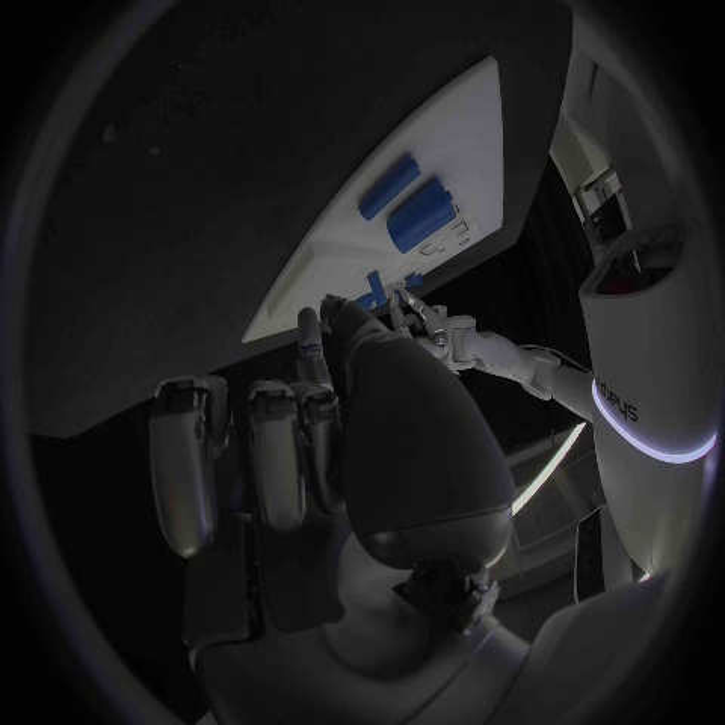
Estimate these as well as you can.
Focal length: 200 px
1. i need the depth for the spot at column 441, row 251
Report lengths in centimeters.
Somewhere near 31.1 centimeters.
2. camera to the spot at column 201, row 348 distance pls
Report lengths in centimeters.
That's 23.8 centimeters.
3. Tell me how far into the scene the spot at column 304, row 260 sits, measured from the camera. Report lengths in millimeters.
Looks like 159 millimeters.
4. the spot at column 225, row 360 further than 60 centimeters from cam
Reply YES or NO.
NO
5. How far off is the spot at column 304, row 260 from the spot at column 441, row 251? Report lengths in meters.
~0.257 meters
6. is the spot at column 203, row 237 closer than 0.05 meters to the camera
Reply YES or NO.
NO
